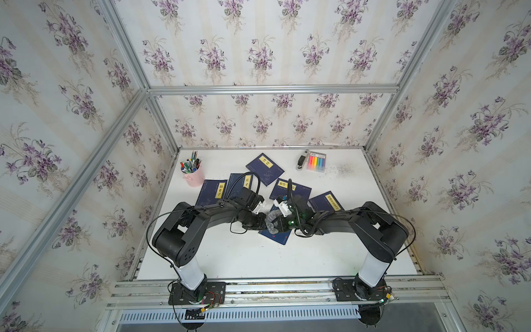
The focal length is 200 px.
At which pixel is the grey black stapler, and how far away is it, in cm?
(302, 162), 110.1 cm
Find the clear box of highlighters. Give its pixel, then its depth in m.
(316, 161), 1.159 m
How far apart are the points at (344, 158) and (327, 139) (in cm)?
16.2
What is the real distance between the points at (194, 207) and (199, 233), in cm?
7.6
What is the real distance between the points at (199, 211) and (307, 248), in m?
0.533
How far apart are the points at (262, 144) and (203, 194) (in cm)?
46.6
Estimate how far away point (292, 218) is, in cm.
80.6
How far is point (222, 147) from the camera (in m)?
1.273
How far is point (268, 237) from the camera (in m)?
0.881
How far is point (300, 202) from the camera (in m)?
0.740
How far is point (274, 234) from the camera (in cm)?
87.7
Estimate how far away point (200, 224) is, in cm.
51.9
